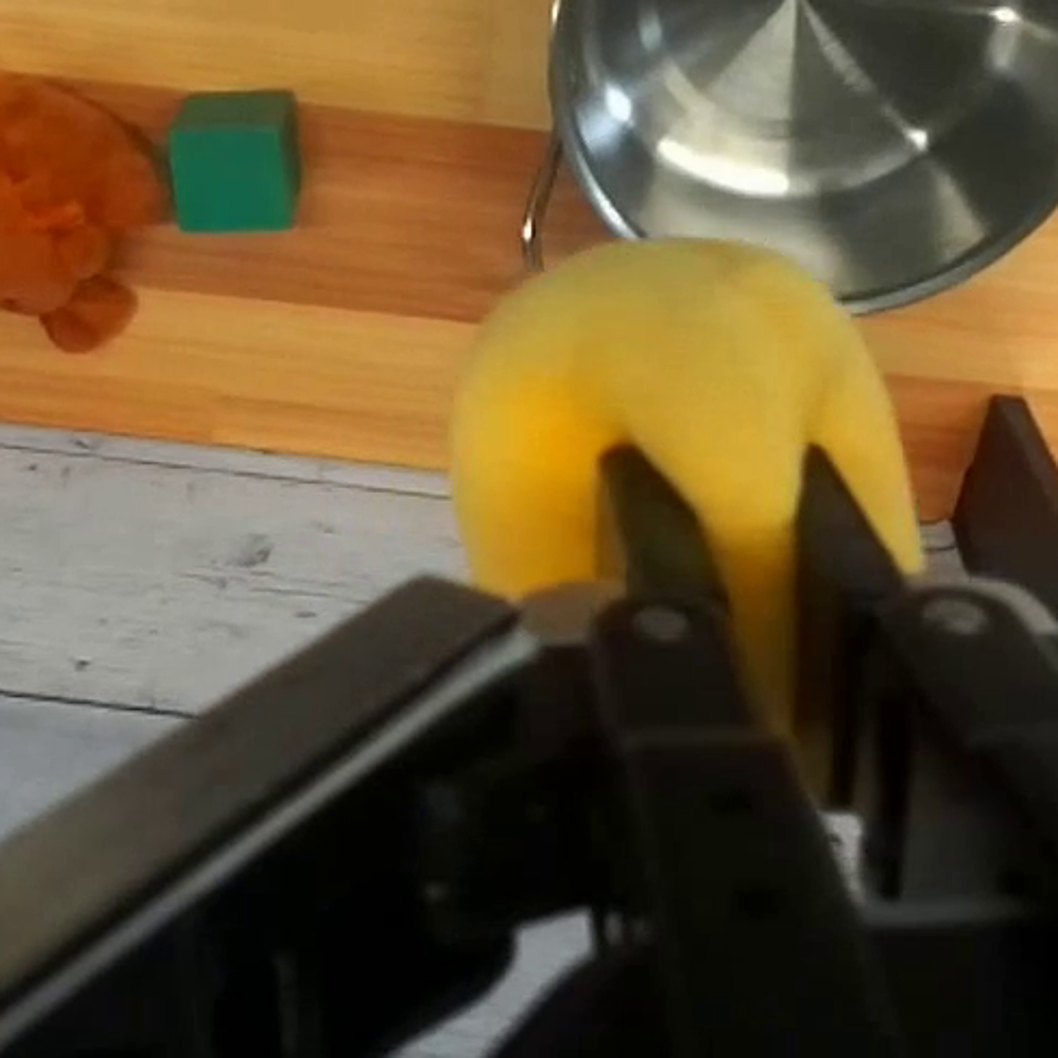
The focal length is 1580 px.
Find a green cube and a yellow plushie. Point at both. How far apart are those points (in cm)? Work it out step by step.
Green cube: at (234, 130), depth ≈ 40.8 cm
Yellow plushie: at (674, 346), depth ≈ 16.8 cm
Difference in the image plane ≈ 10.5 cm
Depth difference = 40.8 − 16.8 = 24.0 cm
Total distance = √(difference in the image plane² + depth difference²) = √(10.5² + 24.0²) = 26.2 cm
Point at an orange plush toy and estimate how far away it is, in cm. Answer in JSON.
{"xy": [14, 223], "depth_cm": 41.4}
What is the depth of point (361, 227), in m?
0.450
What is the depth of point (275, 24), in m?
0.422
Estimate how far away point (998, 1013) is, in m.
0.088
